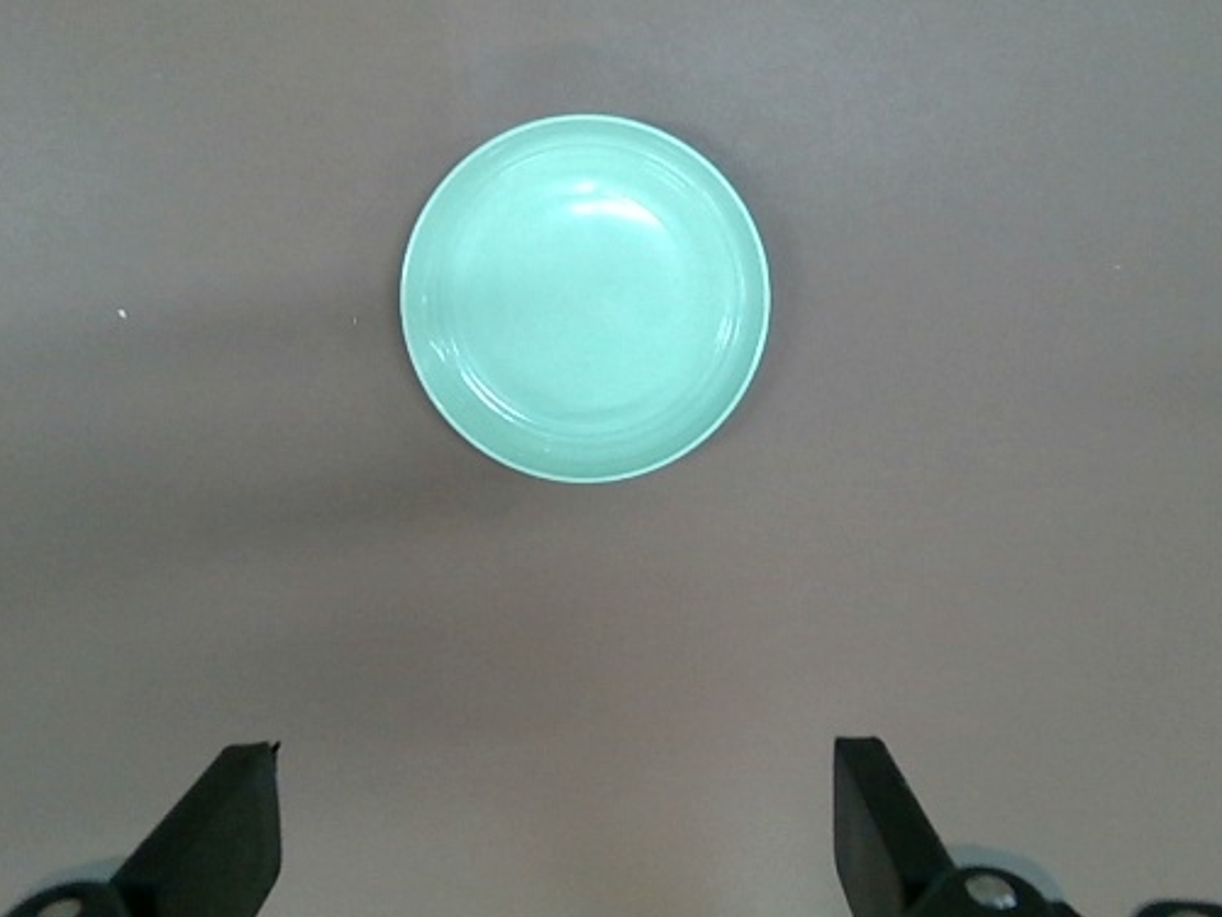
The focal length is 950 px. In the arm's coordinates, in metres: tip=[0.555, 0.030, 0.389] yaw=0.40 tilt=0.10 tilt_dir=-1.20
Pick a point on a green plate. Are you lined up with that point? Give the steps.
Green plate: at (589, 274)
Going straight down, the gripper lands at: (594, 372)
Gap right in the picture ~ -0.002 m
Gap up in the picture ~ 0.055 m
Picture right, in the arm's axes = (cos(yaw), sin(yaw)) = (cos(0.40), sin(0.40)) = (0.921, 0.389)
Picture up, in the arm's axes = (-sin(yaw), cos(yaw)) = (-0.389, 0.921)
Move = gap right * picture right + gap up * picture up = -0.002 * (0.921, 0.389) + 0.055 * (-0.389, 0.921) = (-0.023, 0.050) m
Target = tip + move = (0.555, 0.030) + (-0.023, 0.050) = (0.532, 0.080) m
Distance to move = sqrt((-0.023)**2 + 0.050**2) = 0.055 m
Lined up (within 0.02 m)? 0.055 >= 0.02, so no
